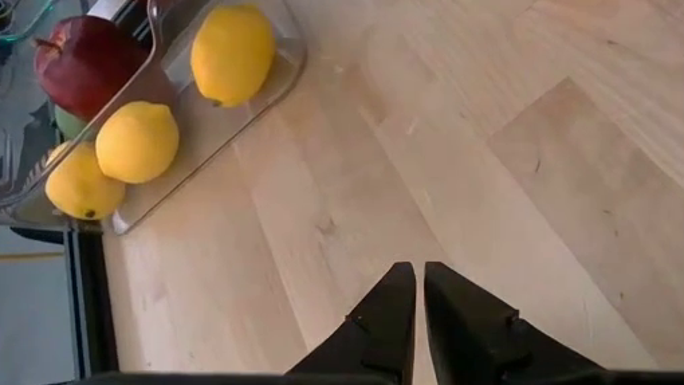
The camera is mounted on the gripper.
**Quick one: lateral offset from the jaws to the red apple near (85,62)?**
left 21.9 cm

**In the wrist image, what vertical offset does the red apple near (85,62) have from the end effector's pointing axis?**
up 4.9 cm

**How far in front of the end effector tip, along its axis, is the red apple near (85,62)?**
around 21.7 cm

